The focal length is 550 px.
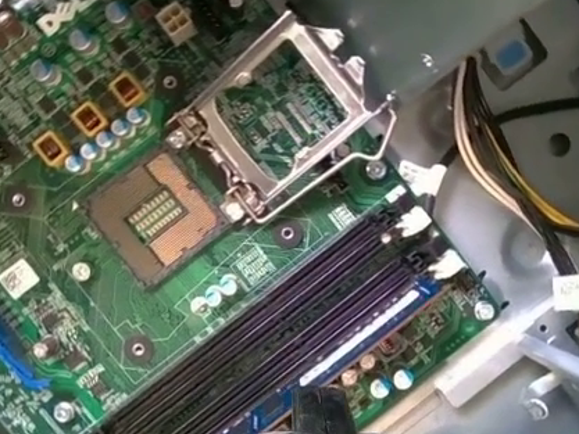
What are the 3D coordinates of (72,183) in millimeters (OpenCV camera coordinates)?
(-84, -13, 213)

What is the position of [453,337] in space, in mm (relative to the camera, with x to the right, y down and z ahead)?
(67, 49, 222)

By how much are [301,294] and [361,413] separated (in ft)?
0.184

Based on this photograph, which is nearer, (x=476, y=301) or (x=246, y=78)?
(x=246, y=78)

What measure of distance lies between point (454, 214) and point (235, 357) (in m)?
0.108

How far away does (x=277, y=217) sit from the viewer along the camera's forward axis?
0.713 ft

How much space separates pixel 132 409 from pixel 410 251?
0.405 ft

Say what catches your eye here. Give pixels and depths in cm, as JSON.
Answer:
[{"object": "motherboard", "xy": [17, 106], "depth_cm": 21.2}, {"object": "white logo", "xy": [64, 18], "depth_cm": 21.2}]

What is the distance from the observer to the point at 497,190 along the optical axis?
0.744 ft

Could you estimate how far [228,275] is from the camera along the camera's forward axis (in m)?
0.217

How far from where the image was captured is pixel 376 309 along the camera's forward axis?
0.213 meters

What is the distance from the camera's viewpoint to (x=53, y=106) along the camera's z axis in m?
0.211

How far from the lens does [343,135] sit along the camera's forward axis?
0.636ft

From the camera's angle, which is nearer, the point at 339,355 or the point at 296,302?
the point at 339,355

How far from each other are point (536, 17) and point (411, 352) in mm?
149

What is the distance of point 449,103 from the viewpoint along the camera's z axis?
0.231 m

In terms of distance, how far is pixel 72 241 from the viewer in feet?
0.699
